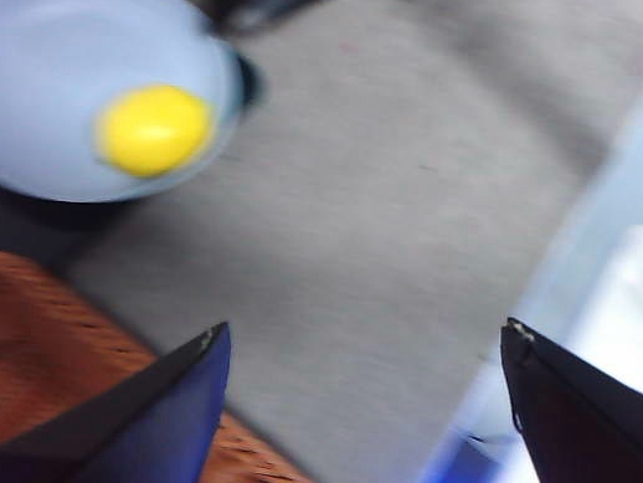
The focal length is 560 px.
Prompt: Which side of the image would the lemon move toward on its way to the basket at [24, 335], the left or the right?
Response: left

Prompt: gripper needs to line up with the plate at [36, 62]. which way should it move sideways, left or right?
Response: left

